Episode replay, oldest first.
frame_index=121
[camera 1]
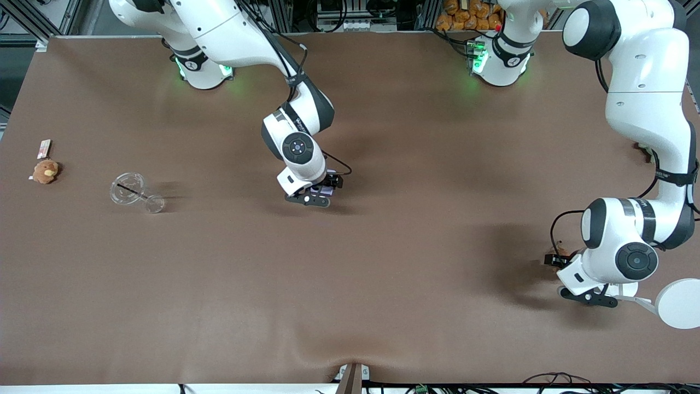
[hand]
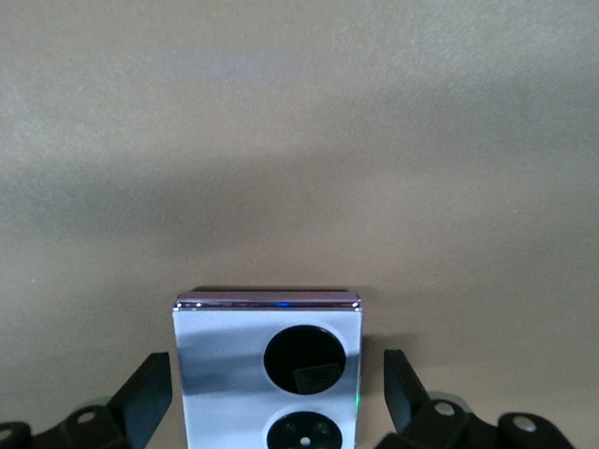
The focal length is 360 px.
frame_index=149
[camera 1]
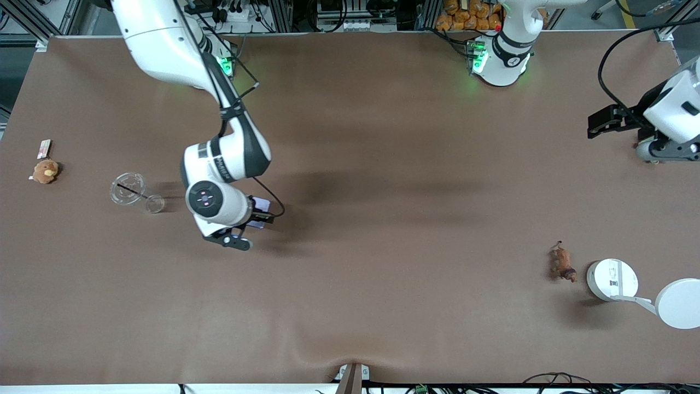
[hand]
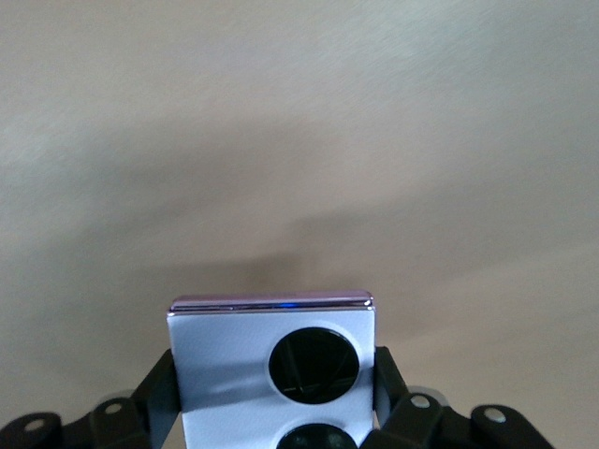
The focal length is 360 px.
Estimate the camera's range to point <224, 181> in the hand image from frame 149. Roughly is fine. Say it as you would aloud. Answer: eight inches
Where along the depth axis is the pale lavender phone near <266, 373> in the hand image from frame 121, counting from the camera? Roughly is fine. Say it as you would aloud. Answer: five inches
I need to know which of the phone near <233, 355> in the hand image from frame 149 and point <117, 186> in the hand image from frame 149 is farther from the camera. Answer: point <117, 186> in the hand image from frame 149
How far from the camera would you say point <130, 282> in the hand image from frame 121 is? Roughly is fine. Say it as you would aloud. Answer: six inches
